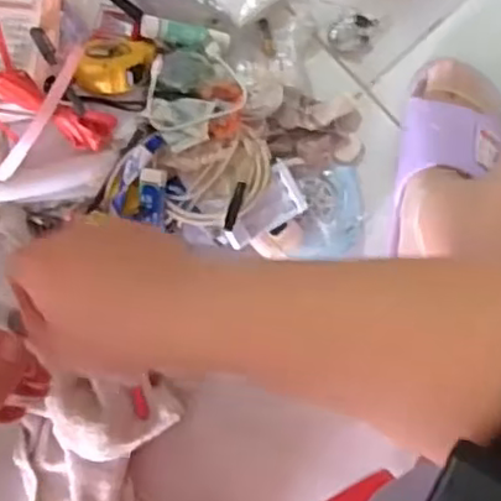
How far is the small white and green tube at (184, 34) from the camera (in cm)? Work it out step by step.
Opposite edges: (139, 27), (228, 43)
Physical span: about 8.3 cm
Span in pixels = sqrt((228 - 139)^2 + (43 - 27)^2) = 90 px
Focal length: about 760 px
Depth = focal length * physical span / span in pixels = 760 * 8.3 / 90 = 70.1 cm
